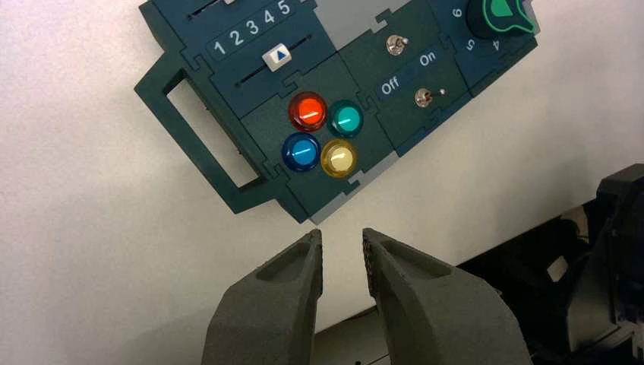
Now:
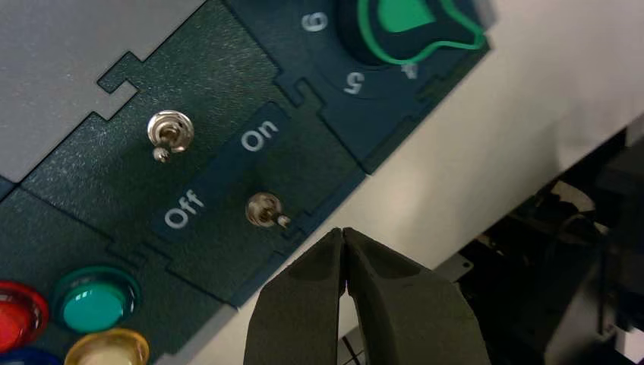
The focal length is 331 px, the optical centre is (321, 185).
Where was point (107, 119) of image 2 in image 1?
[374, 33]
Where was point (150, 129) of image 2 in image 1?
[389, 41]
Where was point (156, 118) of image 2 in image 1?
[392, 37]
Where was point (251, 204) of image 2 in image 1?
[418, 93]
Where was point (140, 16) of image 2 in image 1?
out of view
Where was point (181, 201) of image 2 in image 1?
[390, 80]
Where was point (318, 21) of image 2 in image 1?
[458, 13]
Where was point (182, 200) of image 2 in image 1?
[391, 80]
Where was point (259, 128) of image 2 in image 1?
[428, 54]
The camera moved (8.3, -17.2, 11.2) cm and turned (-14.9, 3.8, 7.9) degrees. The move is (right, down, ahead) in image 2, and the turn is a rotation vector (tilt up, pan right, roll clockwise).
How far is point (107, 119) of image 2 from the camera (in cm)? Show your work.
In image 1: (374, 33)
Lens distortion: small
With the camera's turn undone = (374, 33) rotated by (14.9, -3.8, -7.9) degrees = (327, -92)
Disparity in x = 327 - 107 = 220 px
Pixels from centre = 327 - 321 = 6 px
Depth = (focal length × move right - pixels from centre × move ahead) / disparity = (331 × 8.3 - 6 × 11.2) / 220 = (2747.3 - 67.2) / 220 = 2680.1 / 220 = 12.2 cm
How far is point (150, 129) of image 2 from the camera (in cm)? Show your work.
In image 1: (389, 41)
Lens distortion: small
With the camera's turn undone = (389, 41) rotated by (14.9, -3.8, -7.9) degrees = (346, -83)
Disparity in y = -83 - 129 = -212 px
Pixels from centre = -83 - 185 = -268 px
Depth = (focal length × move down - pixels from centre × move ahead) / disparity = (331 × (-17.2) - (-268) × 11.2) / (-212) = (-5693.2 - (-3001.6)) / (-212) = -2691.6 / (-212) = 12.7 cm
